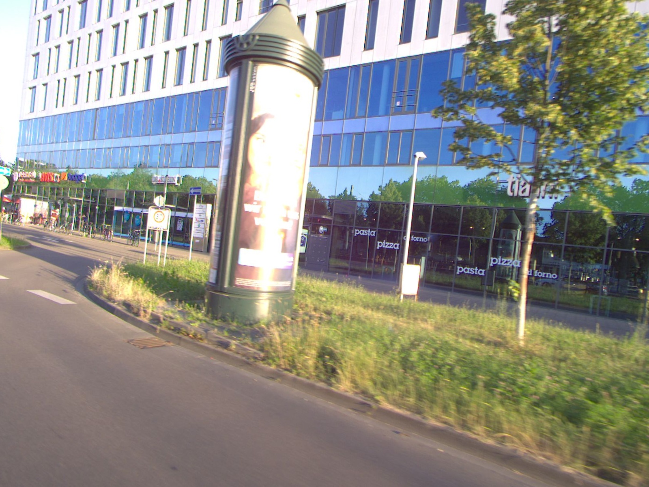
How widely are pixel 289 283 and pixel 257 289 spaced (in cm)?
63

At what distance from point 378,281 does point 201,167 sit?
49.4ft

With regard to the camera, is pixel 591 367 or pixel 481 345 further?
pixel 481 345

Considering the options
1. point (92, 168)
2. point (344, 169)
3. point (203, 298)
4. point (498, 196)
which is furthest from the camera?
point (92, 168)

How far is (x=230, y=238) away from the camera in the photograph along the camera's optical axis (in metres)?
6.32

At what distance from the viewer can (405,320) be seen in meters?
7.78

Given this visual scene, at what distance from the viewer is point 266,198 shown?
6.33m

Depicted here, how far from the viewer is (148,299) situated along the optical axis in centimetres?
714

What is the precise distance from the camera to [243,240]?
6267 mm

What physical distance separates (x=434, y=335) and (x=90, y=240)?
92.2ft

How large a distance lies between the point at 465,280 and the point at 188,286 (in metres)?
22.0

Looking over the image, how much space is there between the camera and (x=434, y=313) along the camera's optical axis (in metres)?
9.51

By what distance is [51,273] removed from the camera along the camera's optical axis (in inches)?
405

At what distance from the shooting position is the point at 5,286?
26.1 feet

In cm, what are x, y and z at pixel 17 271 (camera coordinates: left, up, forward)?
(765, -68, 1004)

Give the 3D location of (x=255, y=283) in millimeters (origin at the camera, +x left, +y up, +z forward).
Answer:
(1079, -617, 6303)

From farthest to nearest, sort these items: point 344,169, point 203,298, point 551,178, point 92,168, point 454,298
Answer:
point 92,168
point 344,169
point 454,298
point 203,298
point 551,178

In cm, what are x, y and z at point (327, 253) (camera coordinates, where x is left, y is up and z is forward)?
(-14, -53, 2155)

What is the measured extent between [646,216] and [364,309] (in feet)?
39.3

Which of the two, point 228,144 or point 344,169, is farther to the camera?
point 344,169

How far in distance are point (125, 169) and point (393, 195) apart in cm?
2398

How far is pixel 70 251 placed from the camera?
17.8 meters

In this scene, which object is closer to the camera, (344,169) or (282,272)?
(282,272)
